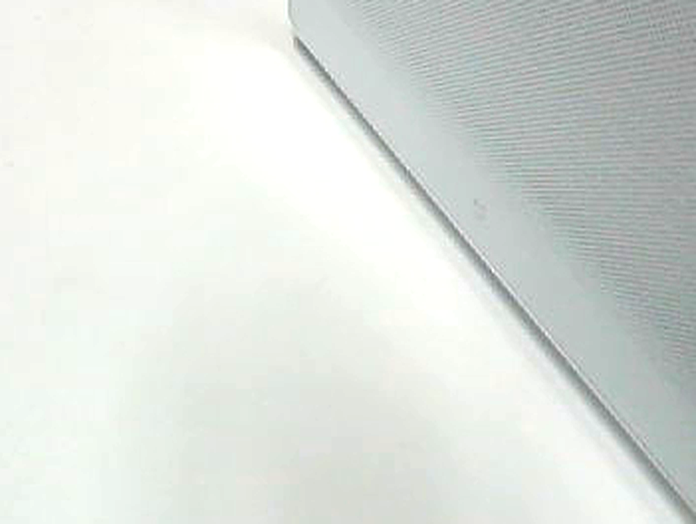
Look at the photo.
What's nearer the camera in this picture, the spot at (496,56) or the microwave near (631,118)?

the microwave near (631,118)

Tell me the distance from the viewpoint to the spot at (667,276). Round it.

13 inches

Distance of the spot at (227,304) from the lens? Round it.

17 inches

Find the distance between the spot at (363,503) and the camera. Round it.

15 inches

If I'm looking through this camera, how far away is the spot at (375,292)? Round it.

17 inches

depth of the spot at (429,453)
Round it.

16 inches

